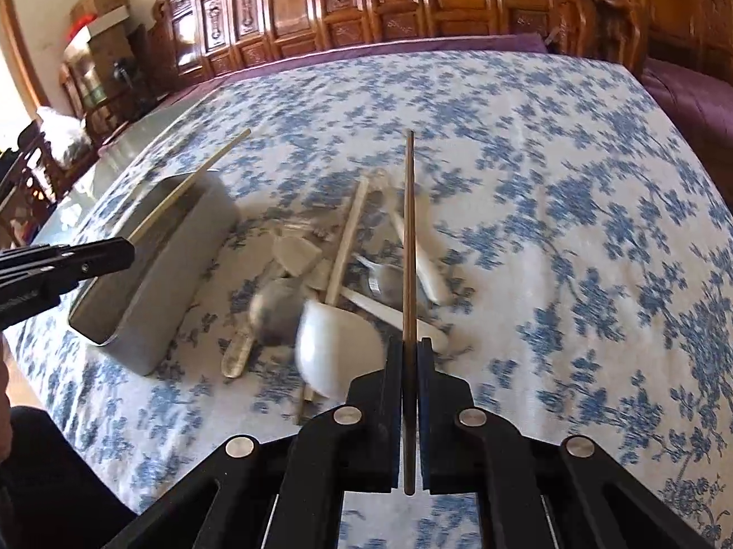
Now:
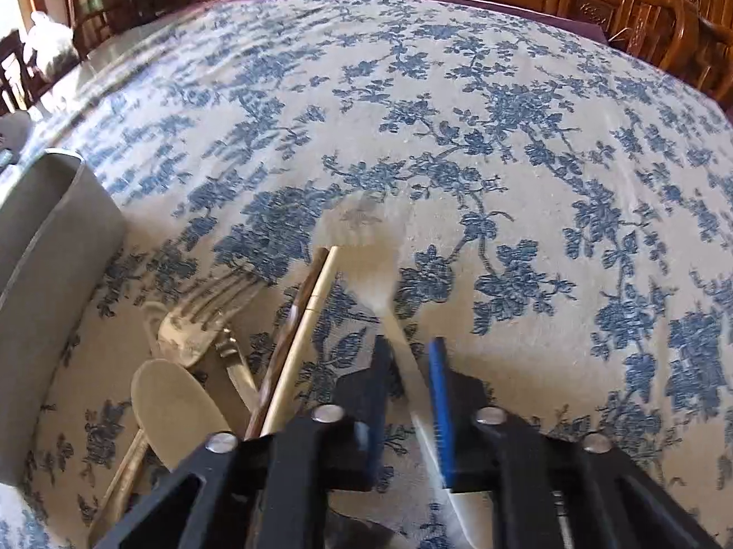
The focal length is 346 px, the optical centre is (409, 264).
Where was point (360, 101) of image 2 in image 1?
[360, 128]
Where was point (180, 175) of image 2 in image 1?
[265, 182]
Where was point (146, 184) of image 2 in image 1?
[243, 191]
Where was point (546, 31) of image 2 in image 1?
[476, 56]
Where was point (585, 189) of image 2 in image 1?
[489, 141]
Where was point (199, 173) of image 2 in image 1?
[278, 178]
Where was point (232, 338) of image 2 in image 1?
[321, 230]
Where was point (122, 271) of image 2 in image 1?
[243, 228]
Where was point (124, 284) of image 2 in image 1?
[247, 232]
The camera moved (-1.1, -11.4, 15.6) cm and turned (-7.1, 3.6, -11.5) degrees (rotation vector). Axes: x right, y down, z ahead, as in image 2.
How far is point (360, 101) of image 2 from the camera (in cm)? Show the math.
Match in image 1: (360, 128)
Lens distortion: too large to triangulate
Depth ≈ 22.7 cm
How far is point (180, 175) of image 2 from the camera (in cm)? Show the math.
Match in image 1: (265, 182)
Lens distortion: too large to triangulate
Depth ≈ 18.6 cm
